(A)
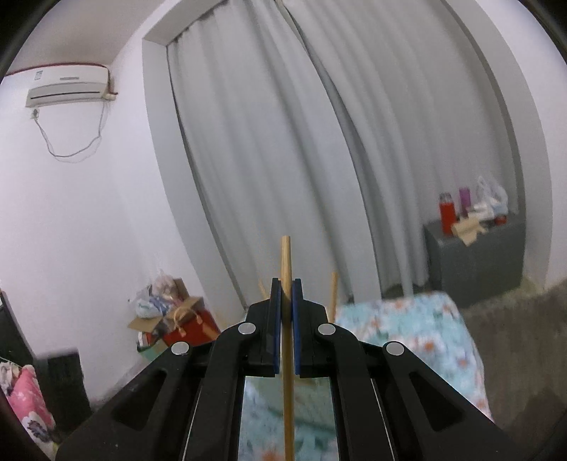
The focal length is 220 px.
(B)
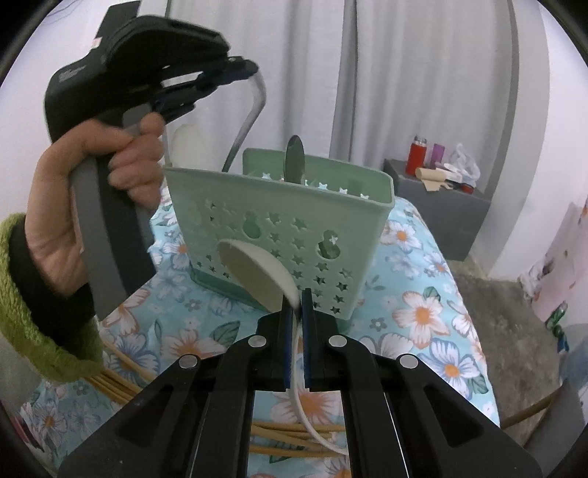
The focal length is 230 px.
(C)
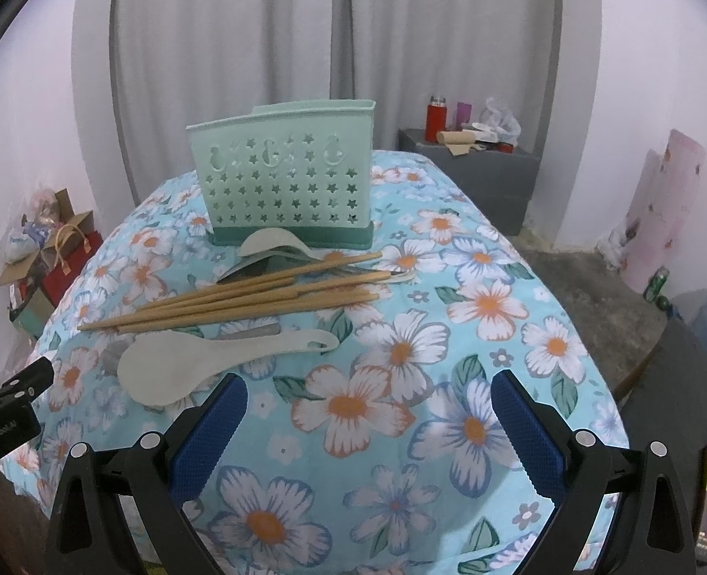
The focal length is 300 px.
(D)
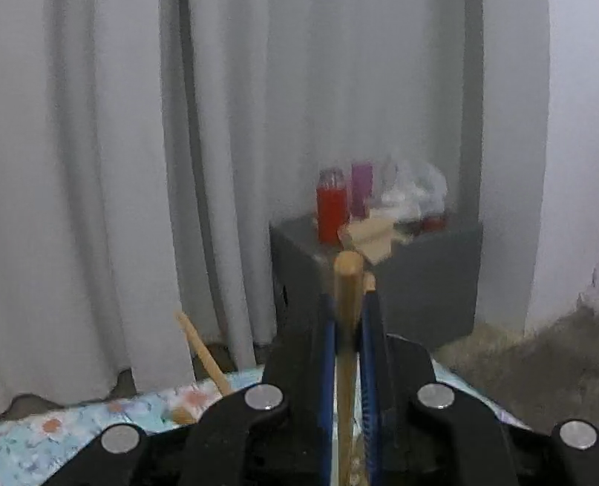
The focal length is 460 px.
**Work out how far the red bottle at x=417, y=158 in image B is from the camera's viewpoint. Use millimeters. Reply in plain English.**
Looking through the camera, the red bottle at x=417, y=158 in image B is about 891 millimeters away.

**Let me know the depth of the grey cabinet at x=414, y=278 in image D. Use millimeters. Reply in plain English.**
The camera sees the grey cabinet at x=414, y=278 in image D at a depth of 1214 millimeters.

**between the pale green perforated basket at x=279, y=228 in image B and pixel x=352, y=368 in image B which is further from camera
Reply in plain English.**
Checking the pale green perforated basket at x=279, y=228 in image B against pixel x=352, y=368 in image B, the farther from the camera turns out to be the pale green perforated basket at x=279, y=228 in image B.

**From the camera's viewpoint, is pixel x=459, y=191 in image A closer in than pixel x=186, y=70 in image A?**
yes

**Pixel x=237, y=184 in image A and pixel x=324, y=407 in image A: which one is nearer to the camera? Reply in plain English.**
Of pixel x=237, y=184 in image A and pixel x=324, y=407 in image A, the lower depth value goes to pixel x=324, y=407 in image A.

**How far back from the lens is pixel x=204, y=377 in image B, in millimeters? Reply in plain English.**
Pixel x=204, y=377 in image B sits 62 millimeters from the camera.

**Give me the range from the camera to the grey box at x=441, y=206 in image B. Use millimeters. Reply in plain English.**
The grey box at x=441, y=206 in image B sits 892 millimeters from the camera.

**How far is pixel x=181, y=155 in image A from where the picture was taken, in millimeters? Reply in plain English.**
Pixel x=181, y=155 in image A sits 1307 millimeters from the camera.

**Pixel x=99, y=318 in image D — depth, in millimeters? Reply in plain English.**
Pixel x=99, y=318 in image D appears at a camera distance of 1168 millimeters.

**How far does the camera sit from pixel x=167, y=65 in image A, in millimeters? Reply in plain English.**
From the lens, pixel x=167, y=65 in image A is about 1157 millimeters away.

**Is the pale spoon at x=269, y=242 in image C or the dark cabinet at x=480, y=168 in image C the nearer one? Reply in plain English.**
Of the pale spoon at x=269, y=242 in image C and the dark cabinet at x=480, y=168 in image C, nearest the camera position is the pale spoon.

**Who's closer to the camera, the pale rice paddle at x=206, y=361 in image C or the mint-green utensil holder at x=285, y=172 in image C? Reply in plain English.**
Comparing how far the pale rice paddle at x=206, y=361 in image C and the mint-green utensil holder at x=285, y=172 in image C are from the camera, the nearer is the pale rice paddle.

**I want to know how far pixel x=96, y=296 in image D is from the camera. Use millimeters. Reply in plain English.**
Relative to the camera, pixel x=96, y=296 in image D sits at a depth of 1143 millimeters.

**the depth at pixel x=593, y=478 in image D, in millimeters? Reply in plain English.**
Along the camera's viewing axis, pixel x=593, y=478 in image D is 57 millimeters out.

